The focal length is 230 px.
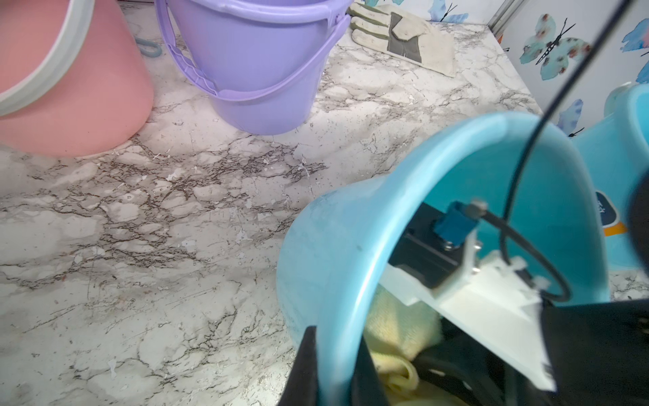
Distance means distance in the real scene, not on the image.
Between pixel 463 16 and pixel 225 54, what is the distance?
0.69m

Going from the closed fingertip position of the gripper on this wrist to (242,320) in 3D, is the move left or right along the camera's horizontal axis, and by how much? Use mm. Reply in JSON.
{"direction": "left", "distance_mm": 94}

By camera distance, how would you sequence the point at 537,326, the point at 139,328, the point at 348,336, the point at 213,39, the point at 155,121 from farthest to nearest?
the point at 155,121, the point at 139,328, the point at 213,39, the point at 537,326, the point at 348,336

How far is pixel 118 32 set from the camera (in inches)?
8.40

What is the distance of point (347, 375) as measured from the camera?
2.55 inches

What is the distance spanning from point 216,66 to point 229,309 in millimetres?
238

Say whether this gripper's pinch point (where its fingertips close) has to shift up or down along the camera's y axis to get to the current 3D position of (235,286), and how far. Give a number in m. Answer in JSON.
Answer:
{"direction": "down", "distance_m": 0.035}

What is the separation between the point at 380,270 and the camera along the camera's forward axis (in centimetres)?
6.2

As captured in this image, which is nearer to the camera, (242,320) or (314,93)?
(242,320)

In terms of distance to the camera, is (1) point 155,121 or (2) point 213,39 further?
(1) point 155,121

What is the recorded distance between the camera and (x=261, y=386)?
0.774 feet

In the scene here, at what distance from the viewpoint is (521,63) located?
607mm

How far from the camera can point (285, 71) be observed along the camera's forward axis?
23.0cm

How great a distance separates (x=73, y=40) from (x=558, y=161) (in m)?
0.31

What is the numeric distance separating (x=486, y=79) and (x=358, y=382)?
0.66m

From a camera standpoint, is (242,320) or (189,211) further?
(189,211)

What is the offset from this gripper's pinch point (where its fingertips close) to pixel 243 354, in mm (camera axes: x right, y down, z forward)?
(-90, 95, 146)

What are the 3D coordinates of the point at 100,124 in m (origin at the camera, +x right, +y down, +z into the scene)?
(-0.241, -0.082, 0.240)

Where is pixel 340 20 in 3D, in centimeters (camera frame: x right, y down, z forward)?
(1.1, -15.4, 20.0)

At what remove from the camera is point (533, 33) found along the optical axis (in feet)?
1.88

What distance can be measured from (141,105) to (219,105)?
0.283ft

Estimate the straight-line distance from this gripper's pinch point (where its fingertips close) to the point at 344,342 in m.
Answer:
0.04

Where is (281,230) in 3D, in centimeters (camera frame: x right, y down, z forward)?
(-6.0, 2.8, 29.4)

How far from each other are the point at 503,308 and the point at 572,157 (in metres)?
0.08

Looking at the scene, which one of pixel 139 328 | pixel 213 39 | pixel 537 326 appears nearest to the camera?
pixel 537 326

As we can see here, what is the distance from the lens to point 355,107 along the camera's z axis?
1.299ft

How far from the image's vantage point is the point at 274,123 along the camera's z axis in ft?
1.01
